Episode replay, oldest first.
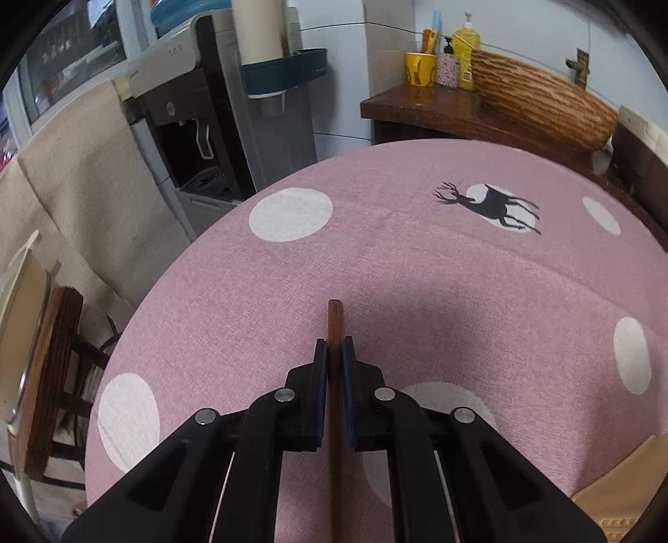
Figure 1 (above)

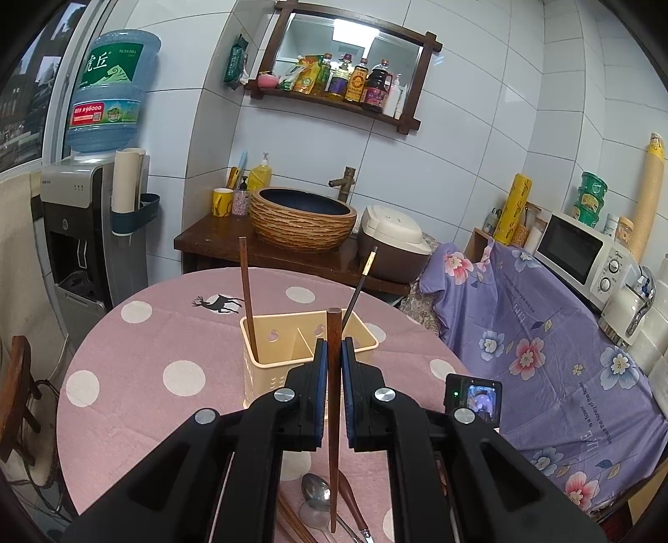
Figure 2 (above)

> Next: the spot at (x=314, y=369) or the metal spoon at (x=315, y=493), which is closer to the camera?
The spot at (x=314, y=369) sits closer.
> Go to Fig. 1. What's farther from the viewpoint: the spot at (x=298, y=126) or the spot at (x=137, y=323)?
It would be the spot at (x=298, y=126).
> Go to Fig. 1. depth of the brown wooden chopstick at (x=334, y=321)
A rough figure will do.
Maybe 14 centimetres.
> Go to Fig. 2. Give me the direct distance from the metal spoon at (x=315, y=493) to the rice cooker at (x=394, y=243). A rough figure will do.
Around 64 centimetres, point to point.
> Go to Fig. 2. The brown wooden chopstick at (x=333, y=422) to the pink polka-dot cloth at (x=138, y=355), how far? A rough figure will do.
Roughly 37 centimetres in a straight line.
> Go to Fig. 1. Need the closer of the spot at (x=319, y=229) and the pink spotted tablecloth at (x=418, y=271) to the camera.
It looks like the pink spotted tablecloth at (x=418, y=271) is nearer.
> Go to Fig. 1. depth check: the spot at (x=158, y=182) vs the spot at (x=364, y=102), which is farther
The spot at (x=158, y=182) is the farther one.
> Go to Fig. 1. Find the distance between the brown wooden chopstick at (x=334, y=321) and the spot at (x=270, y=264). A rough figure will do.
I get 6 centimetres.
